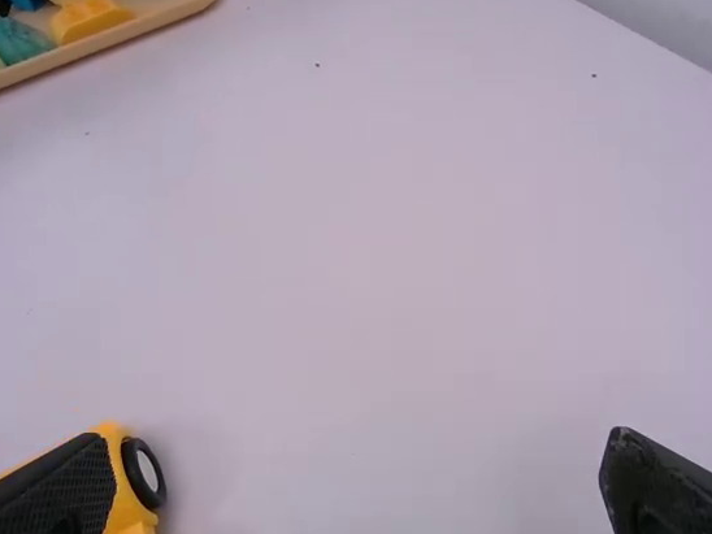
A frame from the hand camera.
[request] How far does the point at column 200, row 457 lie from the point of view of this shot?
[reply] 20.1 cm from the camera.
[request] How far does the point at column 682, row 493 lie from the point of view of this shot?
[reply] 7.2 cm from the camera.
[request] How far does the point at column 273, row 382 lie from the point of view of this shot?
[reply] 21.6 cm from the camera.
[request] How far does the point at column 499, row 142 lie from the point of view of this shot?
[reply] 28.5 cm from the camera.
[request] How far does the point at column 470, row 524 lie from the point of view of this shot?
[reply] 17.7 cm from the camera.
[request] How far does the point at column 630, row 476 lie from the point of view of this shot?
[reply] 8.5 cm from the camera.
